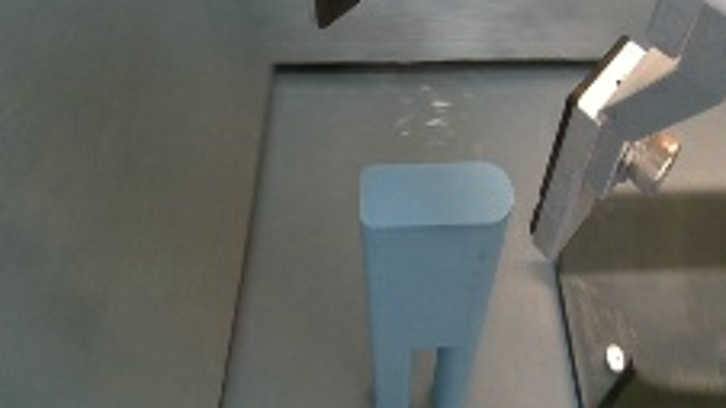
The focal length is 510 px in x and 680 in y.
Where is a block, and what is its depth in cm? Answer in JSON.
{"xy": [432, 236], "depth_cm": 17.2}
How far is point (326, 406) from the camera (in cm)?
29.2
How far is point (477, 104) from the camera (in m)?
0.400
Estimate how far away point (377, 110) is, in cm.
39.5
